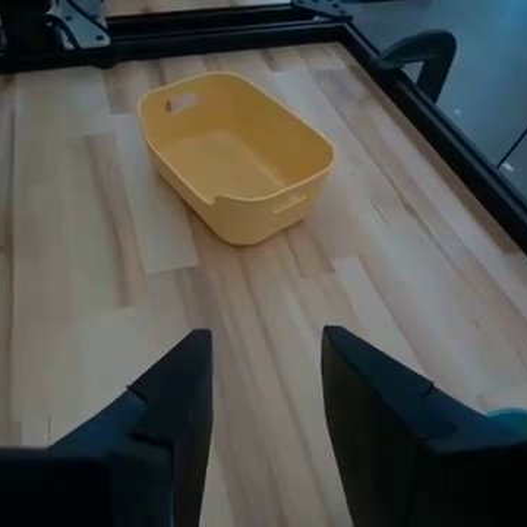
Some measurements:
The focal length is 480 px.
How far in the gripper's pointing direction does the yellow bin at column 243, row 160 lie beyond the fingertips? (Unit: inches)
13.5 in
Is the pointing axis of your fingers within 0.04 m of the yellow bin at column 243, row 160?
Yep
